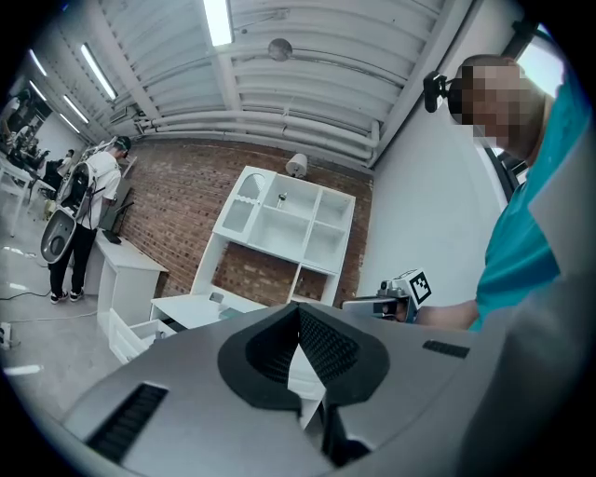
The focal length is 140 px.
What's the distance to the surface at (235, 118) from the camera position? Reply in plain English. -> Relative to the camera, the surface at (235, 118) sits at a depth of 133.2 centimeters.
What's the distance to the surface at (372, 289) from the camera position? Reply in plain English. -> Relative to the camera, the surface at (372, 289) sits at a depth of 101.2 centimeters.
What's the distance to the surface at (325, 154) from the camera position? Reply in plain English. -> Relative to the camera, the surface at (325, 154) sits at a depth of 156.2 centimeters.
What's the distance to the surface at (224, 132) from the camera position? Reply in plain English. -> Relative to the camera, the surface at (224, 132) sits at a depth of 148.0 centimeters.
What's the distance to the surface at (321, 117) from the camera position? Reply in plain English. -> Relative to the camera, the surface at (321, 117) sits at a depth of 138.4 centimeters.
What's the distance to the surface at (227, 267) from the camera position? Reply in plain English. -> Relative to the camera, the surface at (227, 267) sits at a depth of 122.1 centimeters.
